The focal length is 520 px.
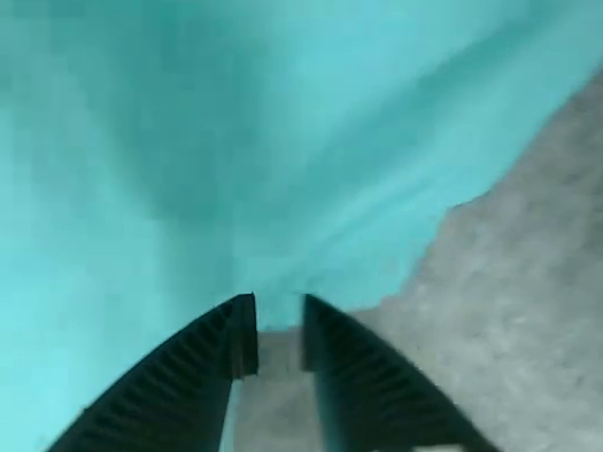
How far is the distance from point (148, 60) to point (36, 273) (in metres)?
0.083

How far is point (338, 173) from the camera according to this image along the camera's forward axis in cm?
16.4

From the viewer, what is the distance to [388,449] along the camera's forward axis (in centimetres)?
8.1

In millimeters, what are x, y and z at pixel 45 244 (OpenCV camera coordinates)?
(-86, 6, 172)

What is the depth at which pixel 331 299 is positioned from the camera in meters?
0.179

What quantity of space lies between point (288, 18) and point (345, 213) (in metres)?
0.062

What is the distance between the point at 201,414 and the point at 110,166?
97 mm

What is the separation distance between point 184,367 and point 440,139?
0.103m

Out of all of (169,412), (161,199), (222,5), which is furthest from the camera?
(161,199)

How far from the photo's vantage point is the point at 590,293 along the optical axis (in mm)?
179

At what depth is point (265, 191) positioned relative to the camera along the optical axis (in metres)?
0.166

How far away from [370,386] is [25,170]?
12.9cm

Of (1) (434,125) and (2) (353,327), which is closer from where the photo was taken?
(2) (353,327)

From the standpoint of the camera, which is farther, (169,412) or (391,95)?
(391,95)

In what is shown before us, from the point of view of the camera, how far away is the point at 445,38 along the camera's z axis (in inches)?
5.90

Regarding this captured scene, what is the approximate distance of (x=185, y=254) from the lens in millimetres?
174

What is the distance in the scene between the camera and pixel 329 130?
0.521 feet

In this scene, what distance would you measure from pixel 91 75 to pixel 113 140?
0.066 feet

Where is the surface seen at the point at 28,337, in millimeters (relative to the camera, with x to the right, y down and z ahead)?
(-98, 40, 185)

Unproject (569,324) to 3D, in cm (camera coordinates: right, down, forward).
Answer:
(9.2, 3.4, 18.3)

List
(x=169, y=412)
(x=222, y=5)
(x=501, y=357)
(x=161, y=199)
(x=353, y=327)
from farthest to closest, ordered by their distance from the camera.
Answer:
(x=501, y=357)
(x=161, y=199)
(x=222, y=5)
(x=353, y=327)
(x=169, y=412)

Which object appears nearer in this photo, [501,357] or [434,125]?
[434,125]

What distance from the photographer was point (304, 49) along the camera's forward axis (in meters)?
0.151
